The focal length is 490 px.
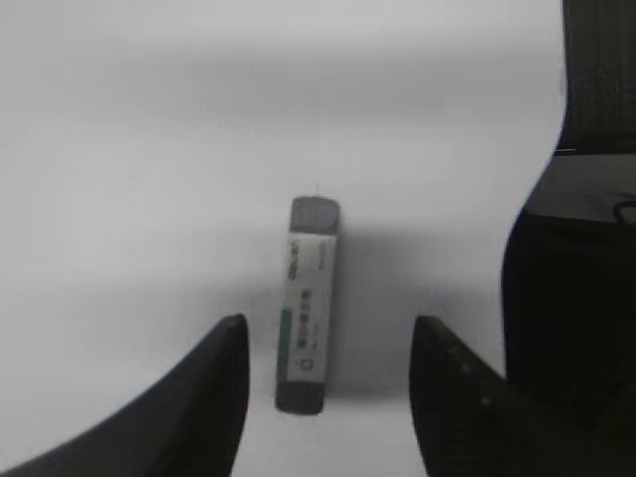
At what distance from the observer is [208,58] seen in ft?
0.513

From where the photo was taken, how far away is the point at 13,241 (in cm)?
15.5

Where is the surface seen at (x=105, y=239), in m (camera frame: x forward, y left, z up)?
(0.154, 0.067, -0.006)

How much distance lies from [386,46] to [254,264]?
0.081 meters

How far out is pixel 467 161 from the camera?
154 millimetres

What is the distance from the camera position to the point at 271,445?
0.151m

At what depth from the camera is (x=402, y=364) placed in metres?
0.154

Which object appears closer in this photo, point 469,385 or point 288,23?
point 469,385

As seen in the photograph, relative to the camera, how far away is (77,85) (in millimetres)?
156

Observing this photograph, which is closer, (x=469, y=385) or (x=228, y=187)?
(x=469, y=385)

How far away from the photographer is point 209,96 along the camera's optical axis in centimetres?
15.6

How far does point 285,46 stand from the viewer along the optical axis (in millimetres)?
156

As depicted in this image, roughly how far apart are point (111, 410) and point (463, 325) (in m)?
0.113

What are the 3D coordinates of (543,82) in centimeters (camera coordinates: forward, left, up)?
(15.6, -7.1, 4.4)

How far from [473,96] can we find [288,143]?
6.0 centimetres

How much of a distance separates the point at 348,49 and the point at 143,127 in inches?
2.73

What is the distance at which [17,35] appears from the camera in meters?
0.157

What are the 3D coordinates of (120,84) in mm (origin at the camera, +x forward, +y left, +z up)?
(156, 62, 43)

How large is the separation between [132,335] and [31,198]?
0.176 feet

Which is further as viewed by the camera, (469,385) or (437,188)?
(437,188)

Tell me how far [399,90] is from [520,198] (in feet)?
0.166
